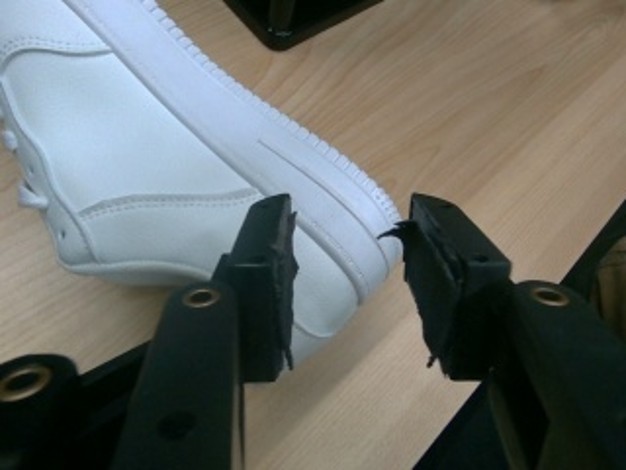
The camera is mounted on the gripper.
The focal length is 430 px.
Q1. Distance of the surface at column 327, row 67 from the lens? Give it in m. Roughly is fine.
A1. 0.31 m

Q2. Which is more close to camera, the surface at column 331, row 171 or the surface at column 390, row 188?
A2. the surface at column 331, row 171

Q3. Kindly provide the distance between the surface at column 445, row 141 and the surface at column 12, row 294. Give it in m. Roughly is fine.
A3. 0.28 m

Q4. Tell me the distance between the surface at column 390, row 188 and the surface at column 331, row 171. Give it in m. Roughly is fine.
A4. 0.12 m

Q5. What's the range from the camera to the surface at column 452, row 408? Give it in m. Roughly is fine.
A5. 0.24 m

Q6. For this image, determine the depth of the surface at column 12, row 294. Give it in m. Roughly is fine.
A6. 0.22 m

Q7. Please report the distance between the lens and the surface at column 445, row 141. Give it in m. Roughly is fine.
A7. 0.31 m

